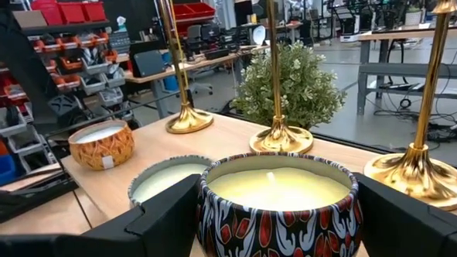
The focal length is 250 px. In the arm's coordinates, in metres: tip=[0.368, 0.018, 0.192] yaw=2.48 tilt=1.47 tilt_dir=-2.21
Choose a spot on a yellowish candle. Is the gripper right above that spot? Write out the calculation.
Yellowish candle: pixel (284, 189)
Spot straight below the gripper: (272, 183)
Offset right in the picture: about 0.004 m
Offset up in the picture: about -0.008 m
Picture right, in the arm's axes = (cos(yaw), sin(yaw)) = (cos(2.48), sin(2.48)) = (-0.789, 0.614)
Picture up, in the arm's axes = (-sin(yaw), cos(yaw)) = (-0.614, -0.789)
Move = offset right * picture right + offset up * picture up = 0.004 * (-0.789, 0.614) + (-0.008) * (-0.614, -0.789) = (0.002, 0.009) m
New position = tip + move = (0.368, 0.018) + (0.002, 0.009) = (0.370, 0.027) m
Length of the move = sqrt(0.002^2 + 0.009^2) = 0.009 m
Lined up (within 0.02 m)? 0.009 < 0.02, so yes
